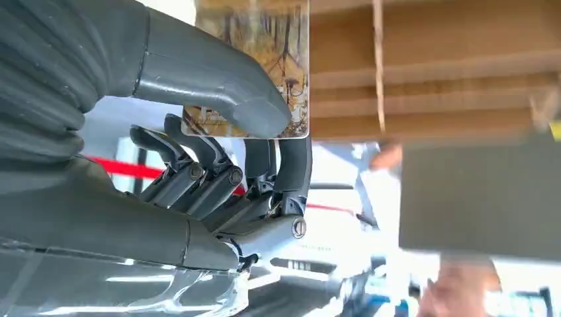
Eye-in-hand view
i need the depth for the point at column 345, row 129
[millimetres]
253 mm
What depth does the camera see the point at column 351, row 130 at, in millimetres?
251 mm
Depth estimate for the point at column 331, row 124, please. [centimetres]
25.7 cm
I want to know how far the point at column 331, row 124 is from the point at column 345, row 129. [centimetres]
1.3 cm
